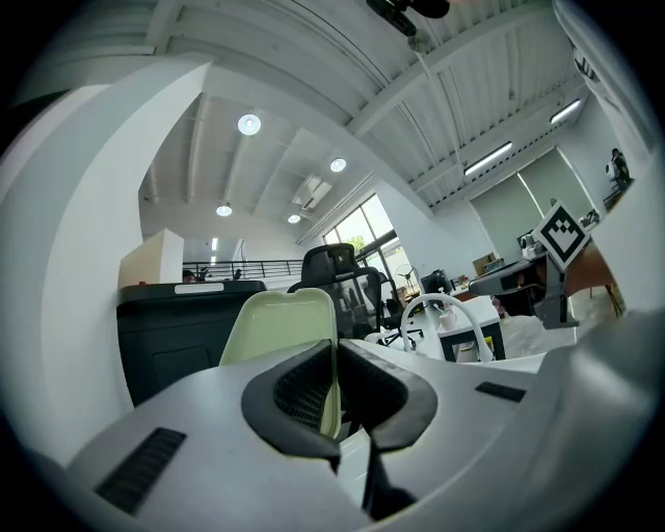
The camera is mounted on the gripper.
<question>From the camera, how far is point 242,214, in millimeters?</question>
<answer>5910 mm</answer>
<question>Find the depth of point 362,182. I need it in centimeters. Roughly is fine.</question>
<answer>517 cm</answer>
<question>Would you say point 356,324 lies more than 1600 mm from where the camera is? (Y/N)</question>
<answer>N</answer>
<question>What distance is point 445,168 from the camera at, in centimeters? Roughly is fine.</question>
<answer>227 cm</answer>
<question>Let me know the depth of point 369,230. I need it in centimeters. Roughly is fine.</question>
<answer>593 cm</answer>
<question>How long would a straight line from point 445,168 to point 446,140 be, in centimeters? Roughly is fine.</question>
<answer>57 cm</answer>
